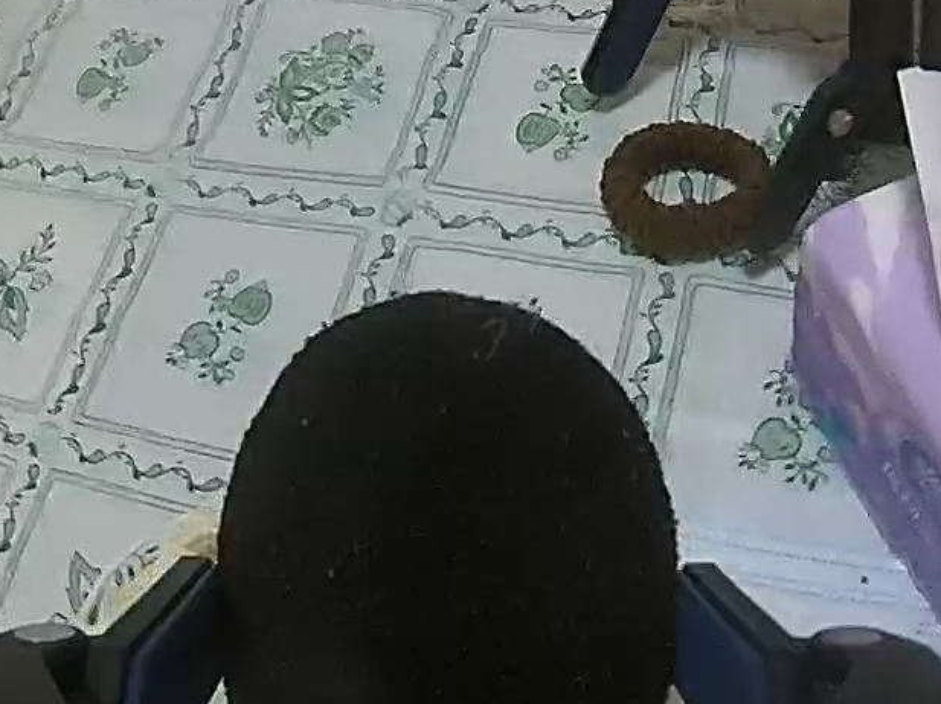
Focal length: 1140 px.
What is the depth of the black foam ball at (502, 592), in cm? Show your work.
True size ≈ 5.6 cm
Edges: (221, 592), (674, 592)
Apparent size = 674 − 221 = 453 px
Depth = focal length × true size / apparent size = 1140 × 5.6 / 453 = 14.1 cm
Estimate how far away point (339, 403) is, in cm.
13.4
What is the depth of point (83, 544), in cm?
31.3
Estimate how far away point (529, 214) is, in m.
0.35
